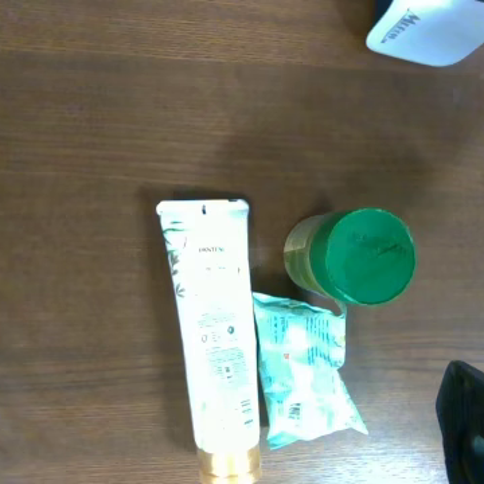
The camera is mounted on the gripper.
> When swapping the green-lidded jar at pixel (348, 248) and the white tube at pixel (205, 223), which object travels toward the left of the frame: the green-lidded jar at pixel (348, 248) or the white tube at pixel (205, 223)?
The green-lidded jar.
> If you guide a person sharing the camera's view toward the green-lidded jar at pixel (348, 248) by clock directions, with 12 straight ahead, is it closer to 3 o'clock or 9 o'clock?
3 o'clock.
